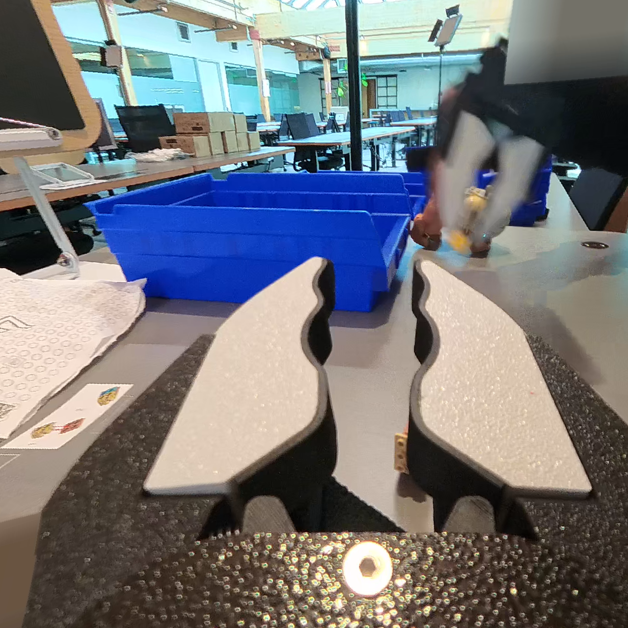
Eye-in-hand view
I'm trying to tell which is farther from the camera, pixel (x=465, y=79) or pixel (x=495, y=323). Tell me briefly. Farther: pixel (x=465, y=79)
What is the distance between the camera and pixel (x=231, y=186)? Roughly is fine. Tell me briefly. I'd estimate 58 cm.
Which is more close to camera, pixel (x=232, y=126) or pixel (x=65, y=425)? Tell me briefly. Pixel (x=65, y=425) sits closer.
